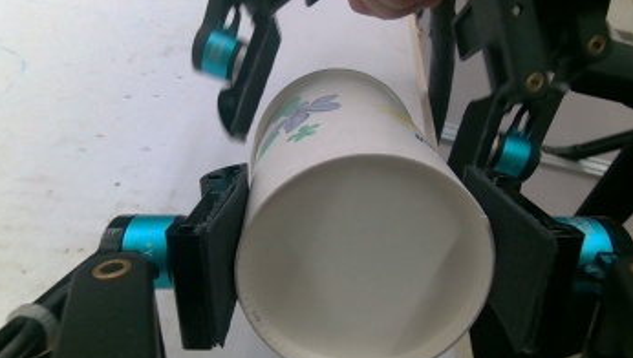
> Distance of the cup @ column 363, row 245 from the lens? No need to be exact.
8 cm
> Does the gap between the lens and the surface at column 22, row 37 exceed 55 cm? True or false?
false
> how far away is the surface at column 370, row 273 from the surface at column 28, row 10
No need to be exact.
40 cm
